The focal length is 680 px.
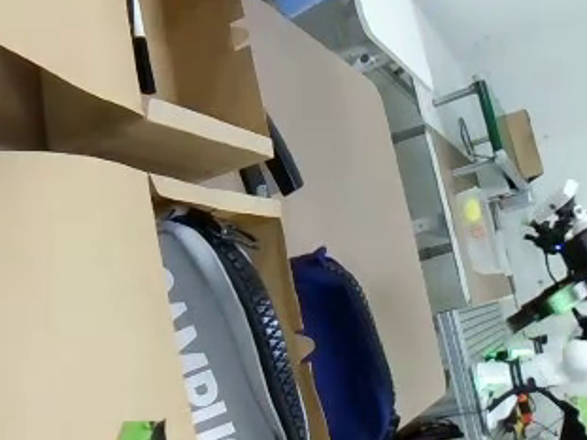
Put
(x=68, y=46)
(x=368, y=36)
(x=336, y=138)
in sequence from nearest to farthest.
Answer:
(x=68, y=46)
(x=336, y=138)
(x=368, y=36)

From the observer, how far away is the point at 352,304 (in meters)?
0.676

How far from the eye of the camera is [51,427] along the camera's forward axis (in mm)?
289

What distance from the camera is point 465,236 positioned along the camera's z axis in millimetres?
2153

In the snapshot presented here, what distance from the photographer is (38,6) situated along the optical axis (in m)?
0.307

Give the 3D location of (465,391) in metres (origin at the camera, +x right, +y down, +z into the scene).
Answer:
(0.520, 0.521, 1.993)

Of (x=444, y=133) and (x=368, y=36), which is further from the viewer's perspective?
(x=444, y=133)

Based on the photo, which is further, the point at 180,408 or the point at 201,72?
the point at 201,72

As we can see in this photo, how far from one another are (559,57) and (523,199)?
2.717 ft

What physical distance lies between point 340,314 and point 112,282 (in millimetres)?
364

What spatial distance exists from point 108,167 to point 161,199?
2.43 inches

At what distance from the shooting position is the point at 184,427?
0.370m

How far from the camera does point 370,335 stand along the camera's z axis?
683 mm

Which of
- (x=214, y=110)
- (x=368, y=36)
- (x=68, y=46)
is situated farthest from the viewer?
(x=368, y=36)

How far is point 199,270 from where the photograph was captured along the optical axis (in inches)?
17.46

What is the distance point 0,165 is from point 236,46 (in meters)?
0.322

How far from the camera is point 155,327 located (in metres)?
0.375

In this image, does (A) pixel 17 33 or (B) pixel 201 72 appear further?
(B) pixel 201 72

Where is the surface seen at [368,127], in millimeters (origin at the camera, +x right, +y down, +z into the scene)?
(126, -156, 1141)

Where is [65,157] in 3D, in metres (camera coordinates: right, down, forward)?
(-0.121, -0.033, 0.349)

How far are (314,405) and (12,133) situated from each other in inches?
12.42

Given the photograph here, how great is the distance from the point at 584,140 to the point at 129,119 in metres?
3.166

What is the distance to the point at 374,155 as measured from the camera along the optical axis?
112.9cm
